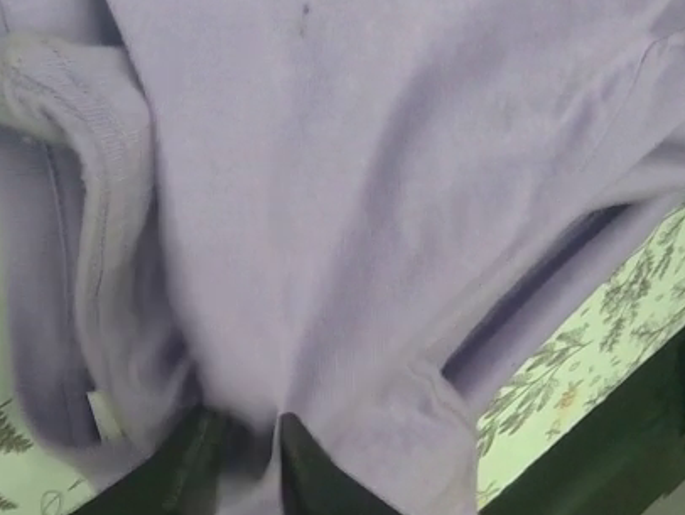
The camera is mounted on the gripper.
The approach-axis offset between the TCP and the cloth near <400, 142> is 2.7 in.
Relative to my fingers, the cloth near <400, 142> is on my right.
